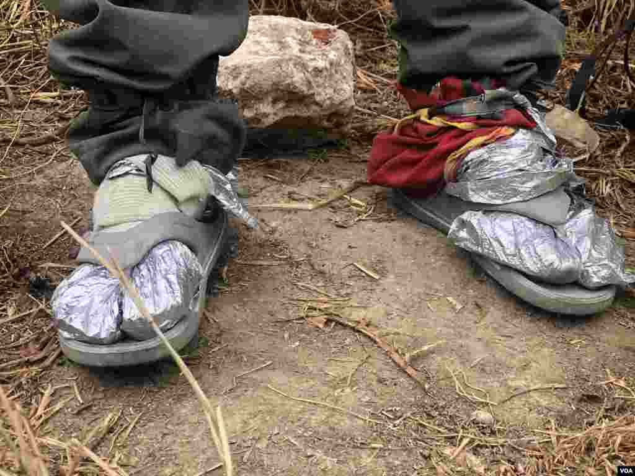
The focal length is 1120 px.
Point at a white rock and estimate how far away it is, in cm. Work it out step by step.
Position in the image: (291, 75)
Endpoints: (220, 64), (353, 83)
Span in pixels = sqrt((353 - 220)^2 + (83 - 64)^2) = 134 px
Physical span ≈ 14.5 cm
Depth = focal length * physical span / span in pixels = 1120 * 14.5 / 134 = 121.2 cm
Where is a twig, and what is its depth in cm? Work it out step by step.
Position in the image: (314, 204)
Endpoints: (250, 207), (371, 184)
Span in pixels = sqrt((371 - 250)^2 + (207 - 184)^2) = 123 px
Physical span ≈ 11.9 cm
Depth = focal length * physical span / span in pixels = 1120 * 11.9 / 123 = 108.4 cm
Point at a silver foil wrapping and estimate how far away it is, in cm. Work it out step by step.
Position in the image: (518, 244)
Endpoints: (453, 221), (580, 268)
Span in pixels = sqrt((580 - 453)^2 + (268 - 221)^2) = 135 px
Physical span ≈ 11.2 cm
Depth = focal length * physical span / span in pixels = 1120 * 11.2 / 135 = 92.9 cm
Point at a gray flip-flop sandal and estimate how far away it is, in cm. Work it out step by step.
Position in the image: (507, 274)
Endpoints: (393, 189), (606, 307)
Span in pixels = sqrt((606 - 393)^2 + (307 - 189)^2) = 244 px
Physical span ≈ 20.3 cm
Depth = focal length * physical span / span in pixels = 1120 * 20.3 / 244 = 93.2 cm
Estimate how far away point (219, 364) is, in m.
0.85
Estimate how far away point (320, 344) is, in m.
0.88
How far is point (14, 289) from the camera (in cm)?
93.8
